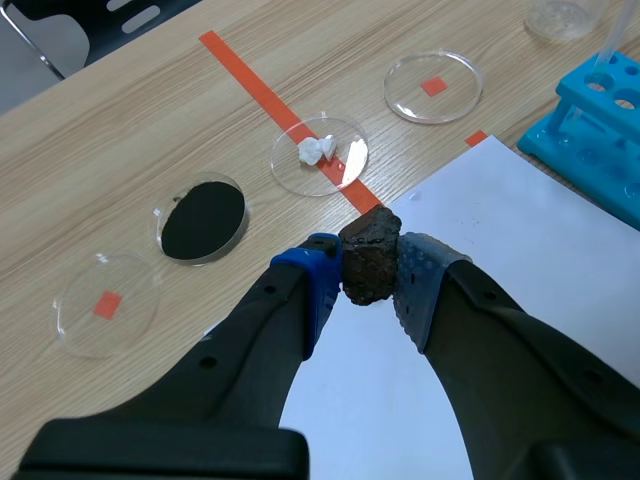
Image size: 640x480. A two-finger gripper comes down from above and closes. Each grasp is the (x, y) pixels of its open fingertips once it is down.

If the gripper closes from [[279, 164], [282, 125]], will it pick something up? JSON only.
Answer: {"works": false, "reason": "misses"}

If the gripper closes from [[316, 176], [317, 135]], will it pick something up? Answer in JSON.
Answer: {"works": true}

